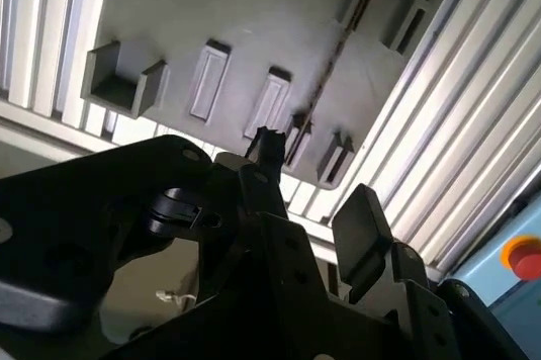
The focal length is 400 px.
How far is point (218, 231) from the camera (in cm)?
10.3
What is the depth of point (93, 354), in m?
0.062
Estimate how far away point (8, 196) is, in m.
0.068
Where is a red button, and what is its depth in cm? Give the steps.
Location: (529, 261)
Edge pixels: (520, 244), (537, 278)
Size in the image = sqrt((537 - 520)**2 + (278 - 244)**2) = 38 px
Actual size ~ 3.1 cm
Depth = focal length * actual size / size in the image = 400 * 3.1 / 38 = 32.6 cm
